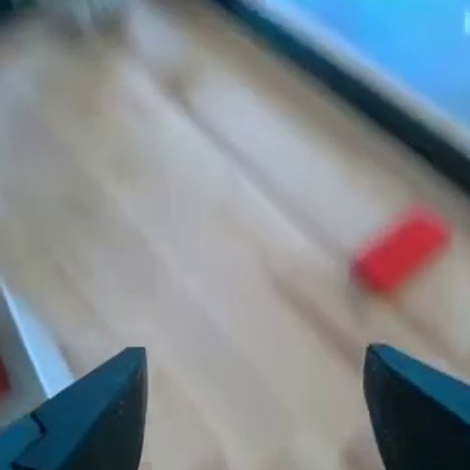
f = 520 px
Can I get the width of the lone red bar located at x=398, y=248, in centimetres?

Roughly 3.5 cm.

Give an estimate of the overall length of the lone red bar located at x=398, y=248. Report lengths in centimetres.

Roughly 6.8 cm.

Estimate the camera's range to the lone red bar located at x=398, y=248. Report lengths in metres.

Roughly 0.333 m.

